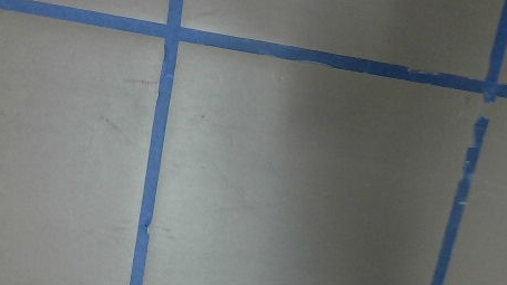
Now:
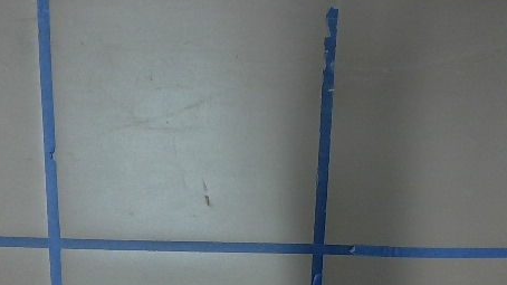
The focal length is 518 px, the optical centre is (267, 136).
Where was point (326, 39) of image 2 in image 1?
[469, 149]
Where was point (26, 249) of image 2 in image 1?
out of view
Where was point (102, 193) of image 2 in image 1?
[192, 275]
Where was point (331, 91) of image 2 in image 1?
[463, 203]
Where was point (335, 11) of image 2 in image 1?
[485, 121]
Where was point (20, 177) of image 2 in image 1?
[107, 246]
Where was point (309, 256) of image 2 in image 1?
out of view
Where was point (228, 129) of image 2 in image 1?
[343, 228]
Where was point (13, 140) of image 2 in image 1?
[107, 206]
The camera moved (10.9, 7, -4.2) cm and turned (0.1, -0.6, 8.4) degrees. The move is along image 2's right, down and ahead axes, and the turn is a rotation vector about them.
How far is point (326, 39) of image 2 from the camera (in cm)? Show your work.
In image 1: (469, 149)
Lens distortion: small
Corrected for the turn = (469, 149) rotated by (-0.1, 0.6, -8.4) degrees = (475, 120)
Parallax in x = 475 − 326 = 149 px
Pixels from centre = 475 − 267 = 208 px
Depth = (focal length × move right − pixels from centre × move ahead) ÷ parallax = (518 × 10.9 − 208 × (-4.2)) ÷ 149 = (5646.2 − (-873.6)) ÷ 149 = 6519.8 ÷ 149 = 43.8 cm
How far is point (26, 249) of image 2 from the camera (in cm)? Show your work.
In image 1: out of view, so can't triangulate
Depth ≈ 47.7 cm
